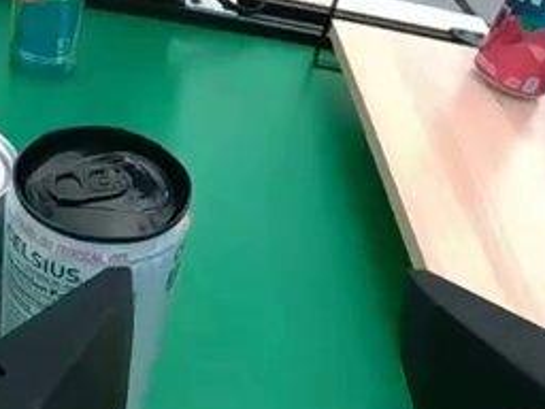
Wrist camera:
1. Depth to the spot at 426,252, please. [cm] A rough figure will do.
41
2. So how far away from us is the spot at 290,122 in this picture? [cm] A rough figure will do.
56
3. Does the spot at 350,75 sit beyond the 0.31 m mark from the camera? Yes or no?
Yes.
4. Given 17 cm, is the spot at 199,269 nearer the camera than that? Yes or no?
No.
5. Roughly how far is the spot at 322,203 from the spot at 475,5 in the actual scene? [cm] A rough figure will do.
322
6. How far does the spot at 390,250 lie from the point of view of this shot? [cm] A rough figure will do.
48
